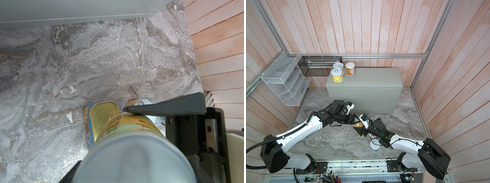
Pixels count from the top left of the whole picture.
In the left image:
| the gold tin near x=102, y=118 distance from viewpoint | 0.225 metres |
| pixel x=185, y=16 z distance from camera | 0.496 metres |
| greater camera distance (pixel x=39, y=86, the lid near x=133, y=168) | Pixel x=39, y=86 |
